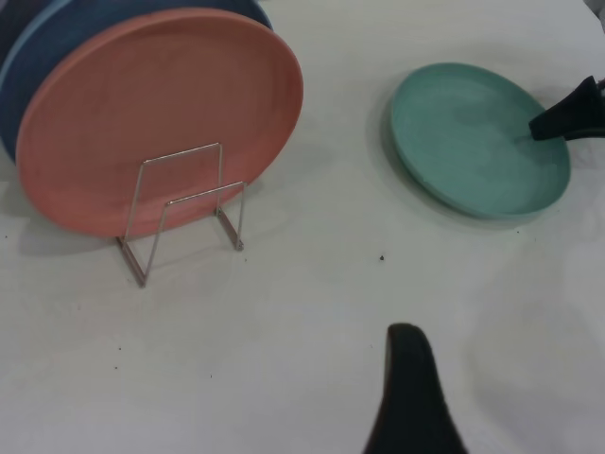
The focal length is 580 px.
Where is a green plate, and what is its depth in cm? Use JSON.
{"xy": [460, 117], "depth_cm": 61.4}
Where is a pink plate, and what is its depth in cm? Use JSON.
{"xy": [173, 80], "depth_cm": 37.7}
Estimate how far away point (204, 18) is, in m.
0.333
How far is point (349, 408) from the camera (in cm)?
43.4
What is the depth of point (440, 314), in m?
0.496
